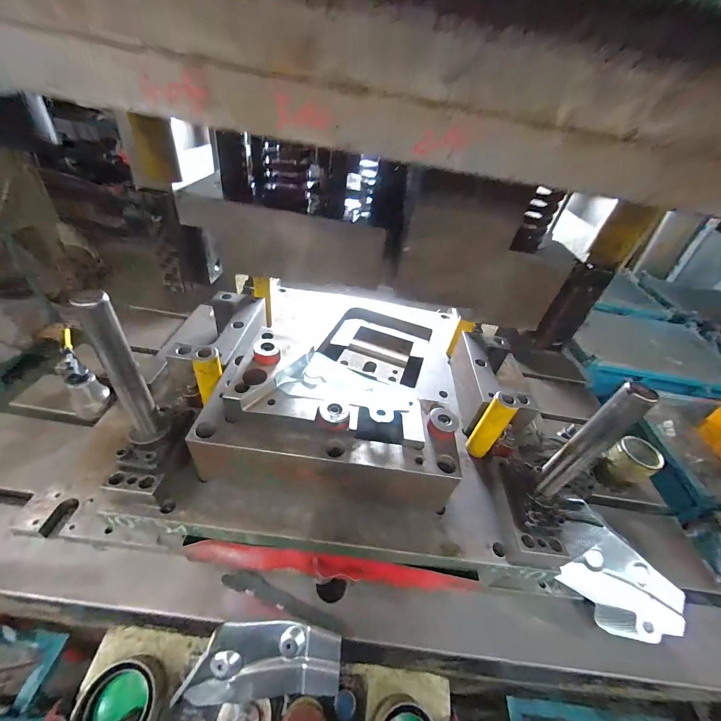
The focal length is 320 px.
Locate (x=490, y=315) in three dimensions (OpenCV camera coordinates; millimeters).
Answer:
(131, -45, 319)

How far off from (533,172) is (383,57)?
0.289 ft

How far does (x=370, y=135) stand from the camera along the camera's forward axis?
157 millimetres

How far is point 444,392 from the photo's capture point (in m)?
0.707

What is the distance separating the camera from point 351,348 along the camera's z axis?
0.880m

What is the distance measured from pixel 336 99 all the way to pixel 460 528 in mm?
553

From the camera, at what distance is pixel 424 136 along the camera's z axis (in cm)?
15.6

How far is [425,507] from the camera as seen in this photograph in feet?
1.656

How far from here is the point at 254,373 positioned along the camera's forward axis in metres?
0.456

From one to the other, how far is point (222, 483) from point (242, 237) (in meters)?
0.366

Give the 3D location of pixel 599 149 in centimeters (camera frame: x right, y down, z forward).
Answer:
(11.5, -10.1, 15.3)

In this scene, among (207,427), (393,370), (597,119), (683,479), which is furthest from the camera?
(683,479)

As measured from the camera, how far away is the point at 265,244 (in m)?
0.286

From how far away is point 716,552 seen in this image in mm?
1320

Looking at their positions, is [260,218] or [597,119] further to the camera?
[260,218]

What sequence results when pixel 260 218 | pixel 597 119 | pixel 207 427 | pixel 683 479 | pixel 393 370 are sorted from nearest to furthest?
pixel 597 119 → pixel 260 218 → pixel 207 427 → pixel 393 370 → pixel 683 479

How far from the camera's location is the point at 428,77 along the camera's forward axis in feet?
0.463

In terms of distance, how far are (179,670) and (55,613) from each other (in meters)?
0.236

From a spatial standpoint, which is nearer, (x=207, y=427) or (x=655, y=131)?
(x=655, y=131)

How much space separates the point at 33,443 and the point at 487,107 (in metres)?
0.915

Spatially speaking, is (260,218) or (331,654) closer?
(260,218)

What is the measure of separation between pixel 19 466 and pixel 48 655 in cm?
47.7

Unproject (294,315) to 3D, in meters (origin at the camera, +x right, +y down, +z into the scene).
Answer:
(-0.179, -0.123, 0.864)
